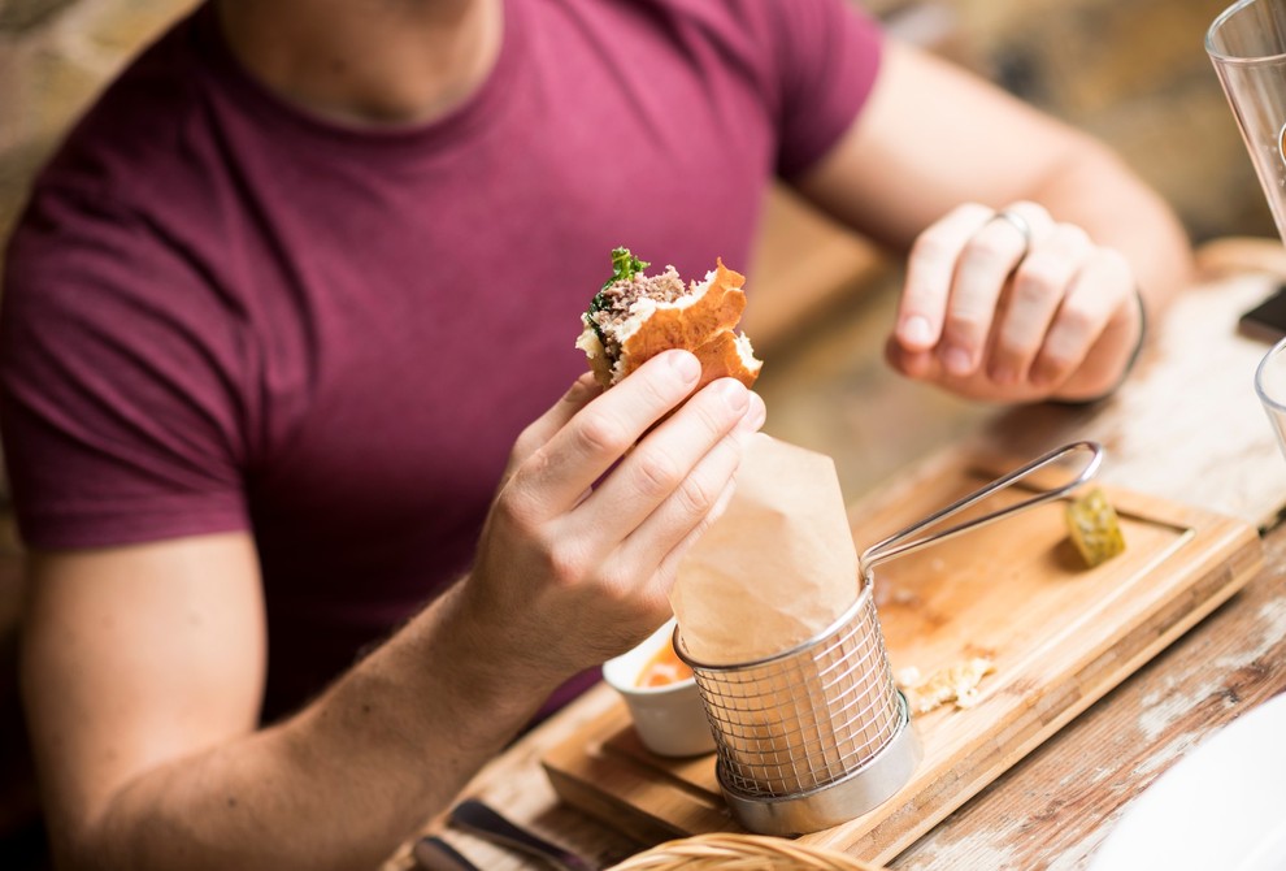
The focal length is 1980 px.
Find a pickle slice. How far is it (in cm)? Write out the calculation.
Position in the image: (1094, 528)
Opposite edges: (1085, 493), (1104, 562)
Size in the image = √((1104 - 1085)² + (562 - 493)²) = 72 px
Real size ≈ 3.4 cm
Distance = focal length · real size / size in the image = 1980 · 3.4 / 72 = 93.5 cm
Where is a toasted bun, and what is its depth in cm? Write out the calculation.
Position in the image: (682, 330)
Opposite edges: (586, 352), (739, 319)
Size in the image = √((739 - 586)² + (352 - 319)²) = 157 px
Real size ≈ 6.5 cm
Distance = focal length · real size / size in the image = 1980 · 6.5 / 157 = 82.0 cm
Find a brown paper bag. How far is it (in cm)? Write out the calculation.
Position in the image: (780, 612)
Opposite edges: (764, 436), (803, 792)
Size in the image = √((803 - 764)² + (792 - 436)²) = 358 px
Real size ≈ 14.4 cm
Distance = focal length · real size / size in the image = 1980 · 14.4 / 358 = 79.6 cm
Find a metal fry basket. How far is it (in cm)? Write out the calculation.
Position in the image: (834, 696)
Opposite edges: (733, 813), (1076, 442)
Size in the image = √((1076 - 733)² + (813 - 442)²) = 505 px
Real size ≈ 20.6 cm
Distance = focal length · real size / size in the image = 1980 · 20.6 / 505 = 80.8 cm
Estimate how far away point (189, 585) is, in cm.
106.0
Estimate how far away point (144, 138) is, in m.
1.136
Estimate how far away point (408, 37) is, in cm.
116.3
